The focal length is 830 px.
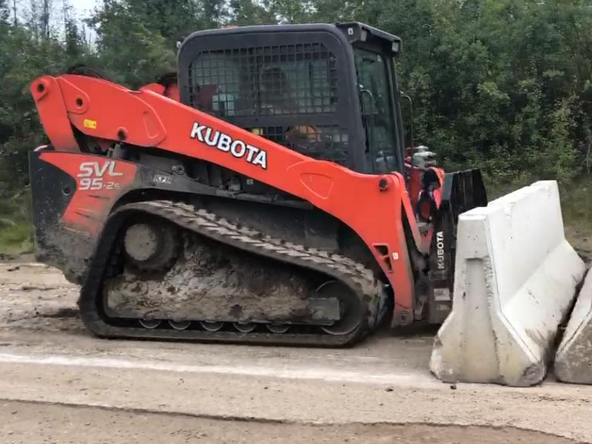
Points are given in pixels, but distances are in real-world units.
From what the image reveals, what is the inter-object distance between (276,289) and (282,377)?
1.21 metres

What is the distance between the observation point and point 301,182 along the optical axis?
6301 millimetres

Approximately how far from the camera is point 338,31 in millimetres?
6395

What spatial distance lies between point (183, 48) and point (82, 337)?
97.2 inches

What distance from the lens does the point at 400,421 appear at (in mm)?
4195

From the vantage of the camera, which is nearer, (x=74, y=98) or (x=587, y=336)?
(x=587, y=336)

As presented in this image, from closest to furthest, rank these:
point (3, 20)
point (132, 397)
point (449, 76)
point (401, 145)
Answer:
point (132, 397) → point (401, 145) → point (449, 76) → point (3, 20)

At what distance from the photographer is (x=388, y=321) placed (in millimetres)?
6660

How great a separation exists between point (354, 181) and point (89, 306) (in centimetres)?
234

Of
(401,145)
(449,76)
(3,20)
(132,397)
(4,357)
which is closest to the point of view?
(132,397)

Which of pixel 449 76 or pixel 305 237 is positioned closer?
pixel 305 237

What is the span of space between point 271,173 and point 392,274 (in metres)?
1.19

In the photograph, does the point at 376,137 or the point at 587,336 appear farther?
the point at 376,137

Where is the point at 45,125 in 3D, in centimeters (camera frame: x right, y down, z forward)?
(-207, -80, 691)

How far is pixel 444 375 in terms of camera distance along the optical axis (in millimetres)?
4969

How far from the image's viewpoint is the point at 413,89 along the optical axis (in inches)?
597

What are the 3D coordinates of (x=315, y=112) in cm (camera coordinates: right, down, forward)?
(15, -85, 649)

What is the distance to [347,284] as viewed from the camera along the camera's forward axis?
19.8 ft

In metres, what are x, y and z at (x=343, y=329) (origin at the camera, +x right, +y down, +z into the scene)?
(0.35, 0.80, 6.22)

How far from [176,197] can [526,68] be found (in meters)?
10.3

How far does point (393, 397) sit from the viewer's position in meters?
4.62

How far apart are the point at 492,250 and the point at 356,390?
1.19m

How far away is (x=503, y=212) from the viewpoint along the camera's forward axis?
18.3ft
